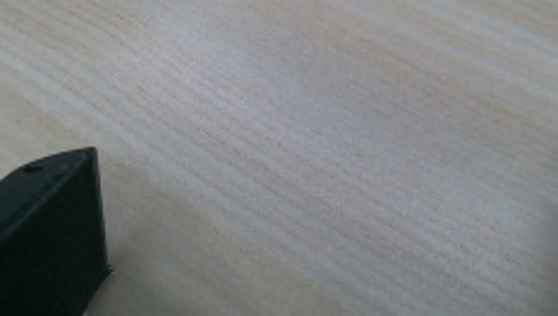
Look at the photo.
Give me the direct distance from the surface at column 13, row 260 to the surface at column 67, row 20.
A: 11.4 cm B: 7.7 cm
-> B
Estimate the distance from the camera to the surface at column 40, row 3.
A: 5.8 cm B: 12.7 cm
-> B
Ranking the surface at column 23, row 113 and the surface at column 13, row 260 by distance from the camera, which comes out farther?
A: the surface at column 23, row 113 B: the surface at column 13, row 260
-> A
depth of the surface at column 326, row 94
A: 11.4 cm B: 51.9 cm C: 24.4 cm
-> A
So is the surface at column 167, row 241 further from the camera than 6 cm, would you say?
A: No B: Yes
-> B
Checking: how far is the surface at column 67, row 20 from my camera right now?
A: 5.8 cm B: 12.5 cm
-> B
